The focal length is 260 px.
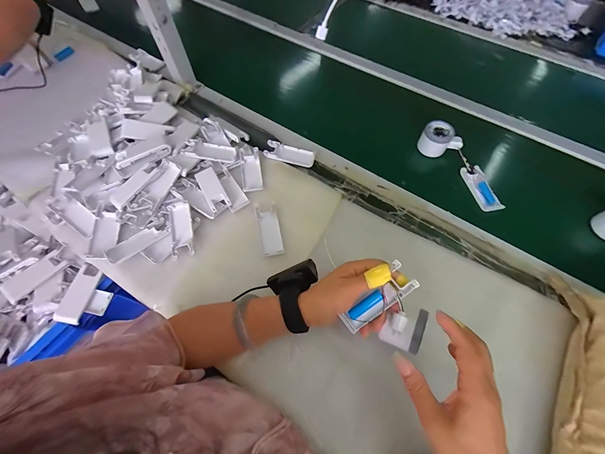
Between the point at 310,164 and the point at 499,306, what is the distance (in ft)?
1.38

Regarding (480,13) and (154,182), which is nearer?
(154,182)

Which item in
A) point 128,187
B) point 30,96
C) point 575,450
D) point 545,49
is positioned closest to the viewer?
point 575,450

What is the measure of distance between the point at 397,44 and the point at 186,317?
1.28 m

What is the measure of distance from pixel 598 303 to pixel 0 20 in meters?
1.21

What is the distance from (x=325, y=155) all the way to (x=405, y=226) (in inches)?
8.56

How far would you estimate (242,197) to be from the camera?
49.0 cm

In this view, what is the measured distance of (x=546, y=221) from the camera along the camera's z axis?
65.6cm

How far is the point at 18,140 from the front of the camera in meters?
0.72

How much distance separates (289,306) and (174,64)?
657 mm

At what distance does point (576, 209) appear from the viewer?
62.1 centimetres

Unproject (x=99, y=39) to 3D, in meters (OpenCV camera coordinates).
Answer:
(-0.577, -0.534, 0.743)

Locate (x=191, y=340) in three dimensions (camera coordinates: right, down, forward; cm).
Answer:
(-14.4, 14.7, 33.9)

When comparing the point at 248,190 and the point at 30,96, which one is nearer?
the point at 248,190

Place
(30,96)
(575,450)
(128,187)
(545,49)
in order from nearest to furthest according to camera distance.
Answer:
(575,450), (128,187), (30,96), (545,49)

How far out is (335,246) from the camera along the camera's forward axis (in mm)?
471

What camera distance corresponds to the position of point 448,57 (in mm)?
1047

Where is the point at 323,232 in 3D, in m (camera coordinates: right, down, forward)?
(0.039, 0.010, 0.472)

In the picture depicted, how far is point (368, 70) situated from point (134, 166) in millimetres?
602

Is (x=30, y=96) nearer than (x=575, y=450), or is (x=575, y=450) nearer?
(x=575, y=450)

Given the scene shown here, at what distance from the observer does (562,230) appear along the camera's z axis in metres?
0.63

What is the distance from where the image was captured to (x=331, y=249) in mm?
468

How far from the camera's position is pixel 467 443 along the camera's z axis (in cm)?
21.9
